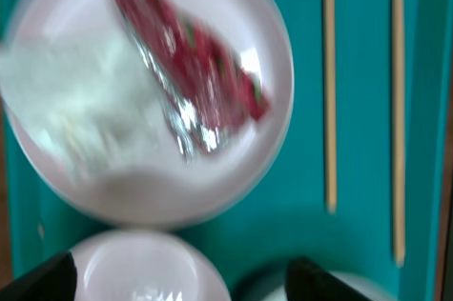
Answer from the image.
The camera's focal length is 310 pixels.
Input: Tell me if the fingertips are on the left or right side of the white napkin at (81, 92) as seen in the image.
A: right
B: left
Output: A
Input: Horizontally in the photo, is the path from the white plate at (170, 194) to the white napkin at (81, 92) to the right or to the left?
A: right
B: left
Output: B
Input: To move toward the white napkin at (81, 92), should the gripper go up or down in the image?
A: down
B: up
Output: B
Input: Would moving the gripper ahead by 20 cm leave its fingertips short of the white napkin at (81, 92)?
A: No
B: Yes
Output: A
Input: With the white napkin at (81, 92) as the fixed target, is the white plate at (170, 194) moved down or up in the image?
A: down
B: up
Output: B
